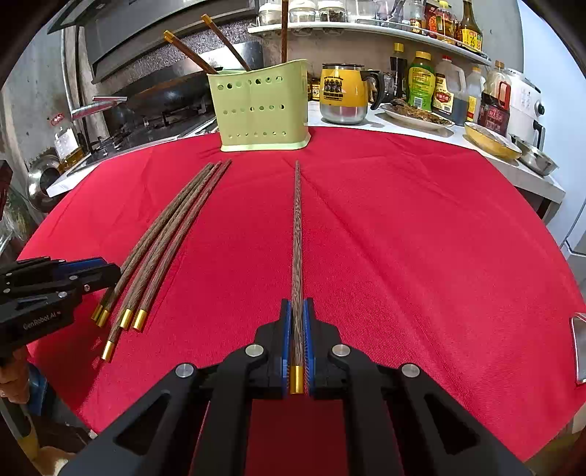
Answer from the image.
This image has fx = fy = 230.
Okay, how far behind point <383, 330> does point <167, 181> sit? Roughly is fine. around 0.15 m
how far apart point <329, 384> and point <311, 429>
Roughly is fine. around 0.05 m
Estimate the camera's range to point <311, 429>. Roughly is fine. around 0.08 m
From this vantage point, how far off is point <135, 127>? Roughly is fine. around 0.70 m
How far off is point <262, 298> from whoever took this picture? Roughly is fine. around 0.14 m
